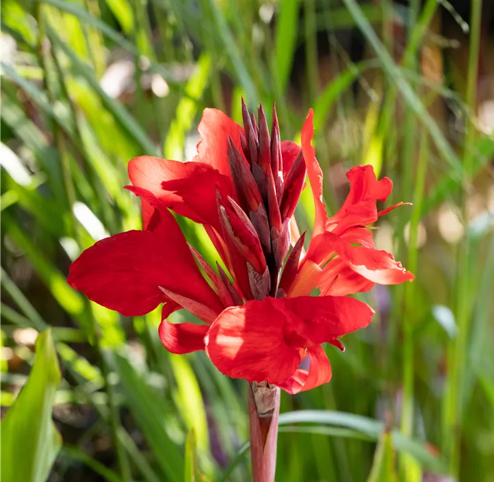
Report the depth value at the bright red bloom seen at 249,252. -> around 0.350 m
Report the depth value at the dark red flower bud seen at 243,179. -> around 0.351 m
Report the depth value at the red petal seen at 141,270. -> around 0.358 m
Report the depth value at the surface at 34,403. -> around 0.417 m
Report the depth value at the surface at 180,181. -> around 0.363 m
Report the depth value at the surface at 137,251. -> around 0.356 m
